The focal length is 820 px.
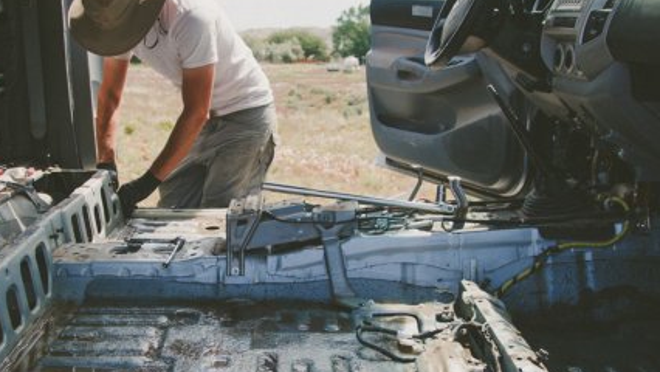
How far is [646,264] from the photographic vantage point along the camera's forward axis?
2.91 m

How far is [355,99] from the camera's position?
13026mm

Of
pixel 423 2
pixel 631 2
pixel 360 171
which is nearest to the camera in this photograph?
pixel 631 2

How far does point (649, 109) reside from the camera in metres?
2.37

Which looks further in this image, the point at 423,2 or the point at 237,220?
the point at 423,2

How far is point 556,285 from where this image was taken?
291 cm

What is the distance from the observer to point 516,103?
3.37 m

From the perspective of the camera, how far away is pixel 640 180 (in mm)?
2637

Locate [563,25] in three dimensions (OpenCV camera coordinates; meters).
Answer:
(0.75, -0.51, 2.66)

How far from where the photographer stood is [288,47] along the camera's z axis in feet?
68.5

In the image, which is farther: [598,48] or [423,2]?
[423,2]

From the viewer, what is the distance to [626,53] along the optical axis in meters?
2.30

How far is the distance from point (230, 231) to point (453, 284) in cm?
82

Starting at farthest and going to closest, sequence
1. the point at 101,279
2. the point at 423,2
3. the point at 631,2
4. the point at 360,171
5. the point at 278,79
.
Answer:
the point at 278,79 > the point at 360,171 > the point at 423,2 > the point at 101,279 > the point at 631,2

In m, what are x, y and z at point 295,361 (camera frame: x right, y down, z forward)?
(-0.10, 0.52, 2.44)

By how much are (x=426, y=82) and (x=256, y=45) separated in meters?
18.5

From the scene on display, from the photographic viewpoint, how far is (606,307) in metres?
2.91

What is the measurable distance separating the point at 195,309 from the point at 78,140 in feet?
4.18

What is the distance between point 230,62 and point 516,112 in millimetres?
1472

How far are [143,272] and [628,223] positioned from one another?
171cm

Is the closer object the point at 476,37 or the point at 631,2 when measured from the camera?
the point at 631,2

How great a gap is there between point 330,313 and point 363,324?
166 mm

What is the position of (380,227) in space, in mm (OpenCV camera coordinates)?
(185, 152, 3048)
